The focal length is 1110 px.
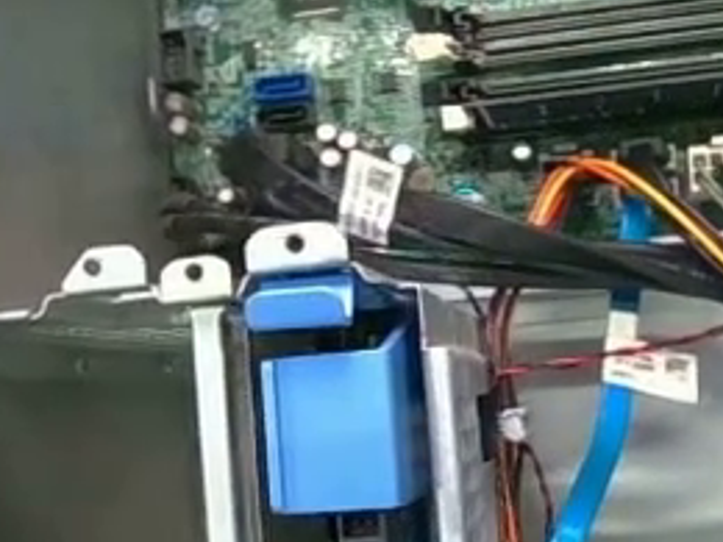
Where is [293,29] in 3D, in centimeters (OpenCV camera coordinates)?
(-2.0, -7.1, 33.9)

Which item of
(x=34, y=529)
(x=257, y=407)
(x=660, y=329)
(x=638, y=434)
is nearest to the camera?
(x=257, y=407)

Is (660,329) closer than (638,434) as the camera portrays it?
Yes

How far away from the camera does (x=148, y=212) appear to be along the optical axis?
0.312 m

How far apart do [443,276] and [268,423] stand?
0.299 feet

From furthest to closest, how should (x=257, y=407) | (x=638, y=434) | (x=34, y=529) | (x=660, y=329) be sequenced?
1. (x=638, y=434)
2. (x=660, y=329)
3. (x=34, y=529)
4. (x=257, y=407)

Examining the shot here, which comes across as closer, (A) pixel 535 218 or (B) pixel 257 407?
(B) pixel 257 407

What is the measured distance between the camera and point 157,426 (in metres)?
0.317

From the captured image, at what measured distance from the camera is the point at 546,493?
296 millimetres

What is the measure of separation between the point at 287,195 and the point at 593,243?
0.074 meters

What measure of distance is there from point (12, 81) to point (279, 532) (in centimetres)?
12.0

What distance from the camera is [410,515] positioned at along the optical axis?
18.6 cm

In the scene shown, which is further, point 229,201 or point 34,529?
point 229,201

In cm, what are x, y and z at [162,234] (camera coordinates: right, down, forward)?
(-5.5, -1.0, 31.9)

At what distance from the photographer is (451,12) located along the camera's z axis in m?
0.313

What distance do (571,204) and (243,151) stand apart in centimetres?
8.8

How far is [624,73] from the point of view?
0.308 meters

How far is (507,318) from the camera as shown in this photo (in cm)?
26.4

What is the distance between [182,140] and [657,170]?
0.139 meters

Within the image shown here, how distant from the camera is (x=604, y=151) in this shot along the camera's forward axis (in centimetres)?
30.7

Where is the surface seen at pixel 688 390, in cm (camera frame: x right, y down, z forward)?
(8.0, 2.9, 26.4)

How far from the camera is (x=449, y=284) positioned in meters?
0.266

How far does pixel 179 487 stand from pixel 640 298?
0.148 m
